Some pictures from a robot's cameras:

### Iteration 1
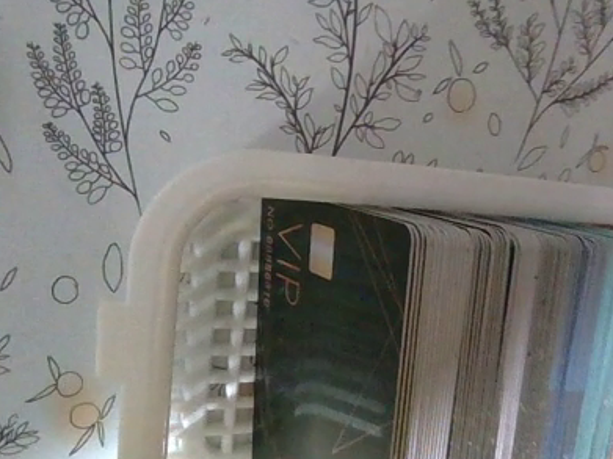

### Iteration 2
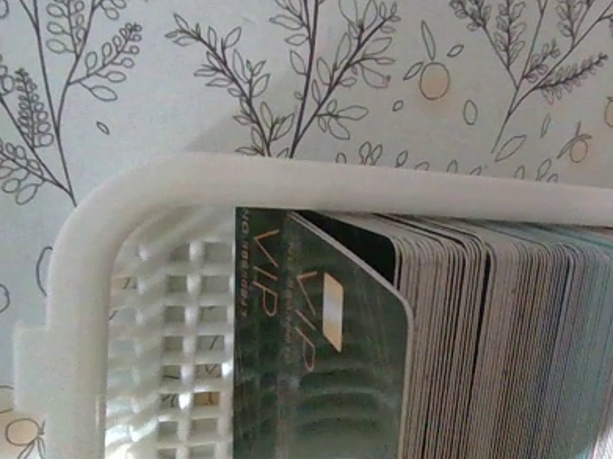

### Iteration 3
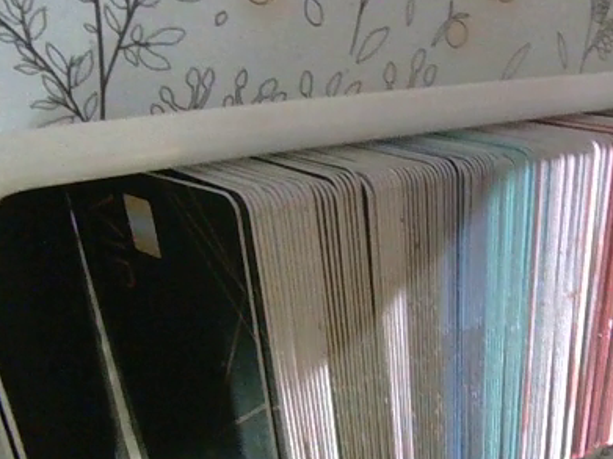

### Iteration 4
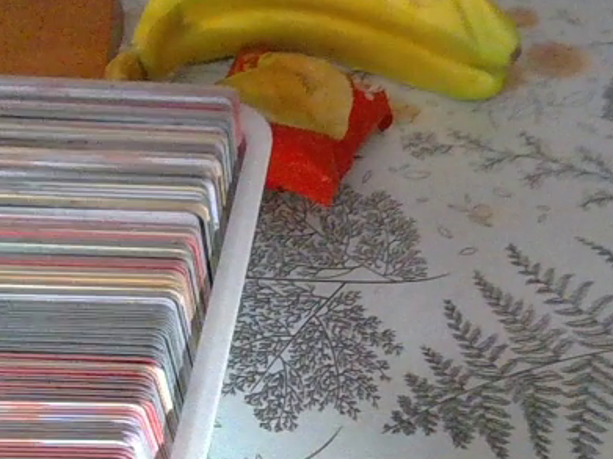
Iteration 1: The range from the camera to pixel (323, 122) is 6.1 inches.
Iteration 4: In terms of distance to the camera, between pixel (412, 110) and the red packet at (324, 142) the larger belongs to pixel (412, 110).
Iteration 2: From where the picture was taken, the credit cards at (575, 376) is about 4.6 inches away.
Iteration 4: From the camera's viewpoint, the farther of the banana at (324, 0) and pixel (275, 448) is the banana at (324, 0).
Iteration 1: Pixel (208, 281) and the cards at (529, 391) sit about 3.1 inches from each other.
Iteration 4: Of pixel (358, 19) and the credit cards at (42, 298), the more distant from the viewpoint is pixel (358, 19).
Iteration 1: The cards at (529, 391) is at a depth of 4.7 inches.
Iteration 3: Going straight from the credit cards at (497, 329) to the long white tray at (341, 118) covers 2.0 inches.
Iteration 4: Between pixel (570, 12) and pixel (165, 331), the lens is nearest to pixel (165, 331).
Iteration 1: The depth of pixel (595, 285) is 4.7 inches.
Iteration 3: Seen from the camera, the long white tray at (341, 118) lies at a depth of 4.2 inches.
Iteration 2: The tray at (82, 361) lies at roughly 3.8 inches from the camera.
